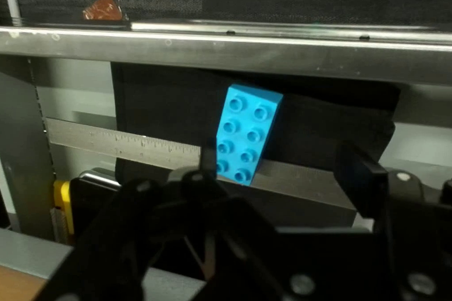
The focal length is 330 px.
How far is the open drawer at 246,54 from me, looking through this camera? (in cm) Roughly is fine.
Somewhere near 18 cm.

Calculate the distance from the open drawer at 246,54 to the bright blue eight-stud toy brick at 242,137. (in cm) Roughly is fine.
roughly 6 cm

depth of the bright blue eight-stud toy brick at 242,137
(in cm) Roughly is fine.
About 22 cm from the camera.

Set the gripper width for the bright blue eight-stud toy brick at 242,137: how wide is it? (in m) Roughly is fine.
It's about 0.03 m across.

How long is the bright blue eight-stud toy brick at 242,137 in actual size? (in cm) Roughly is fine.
Looks like 7 cm.

